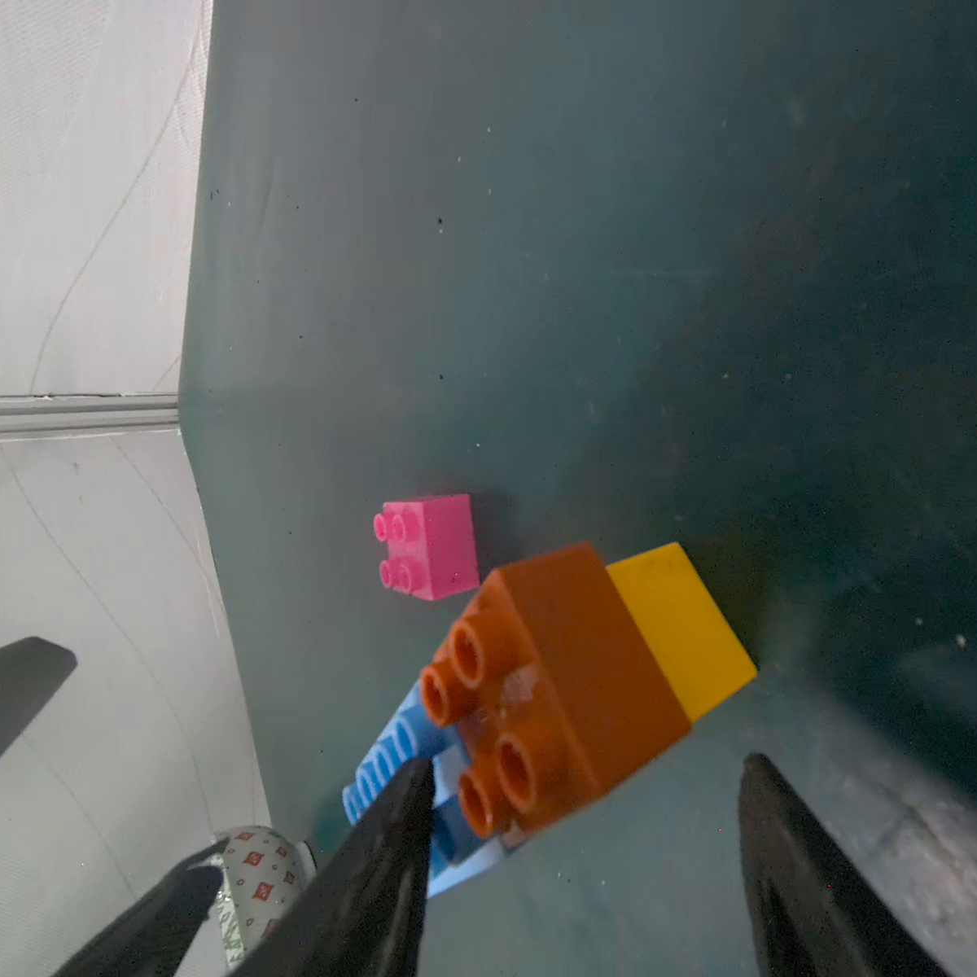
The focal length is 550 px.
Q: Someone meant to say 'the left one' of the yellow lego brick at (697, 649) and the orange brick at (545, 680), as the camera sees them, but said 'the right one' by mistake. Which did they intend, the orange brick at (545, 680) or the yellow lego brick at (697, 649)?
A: the orange brick
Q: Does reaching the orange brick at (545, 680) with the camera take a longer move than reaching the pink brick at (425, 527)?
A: no
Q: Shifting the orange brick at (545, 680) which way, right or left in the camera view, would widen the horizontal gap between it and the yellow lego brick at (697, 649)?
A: left
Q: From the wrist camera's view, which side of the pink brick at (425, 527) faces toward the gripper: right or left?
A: right
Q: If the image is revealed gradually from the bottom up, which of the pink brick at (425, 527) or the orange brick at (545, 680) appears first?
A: the orange brick
